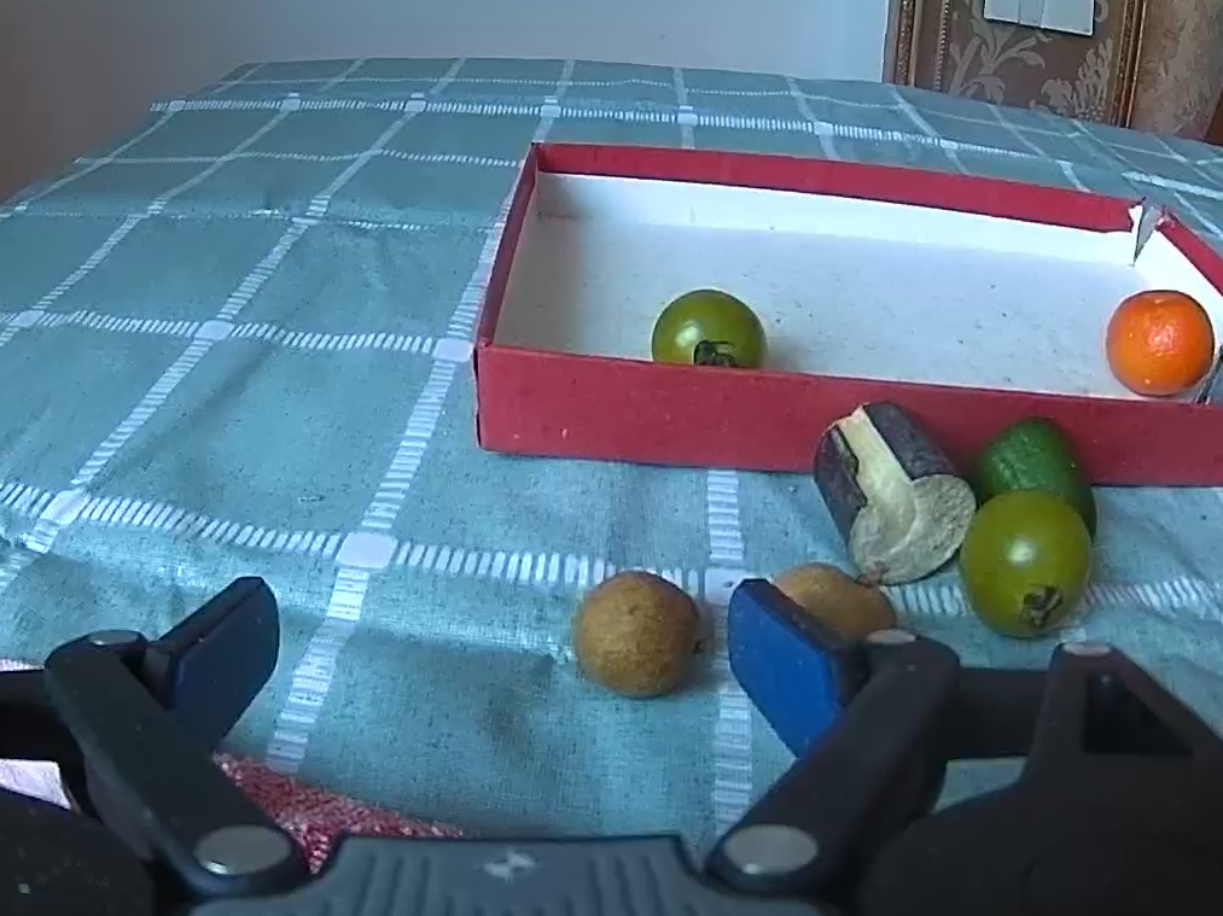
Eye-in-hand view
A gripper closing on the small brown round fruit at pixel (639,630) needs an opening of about 2.6 centimeters.
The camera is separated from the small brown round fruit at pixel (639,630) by 17.3 centimeters.
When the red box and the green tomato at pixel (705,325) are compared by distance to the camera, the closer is the green tomato.
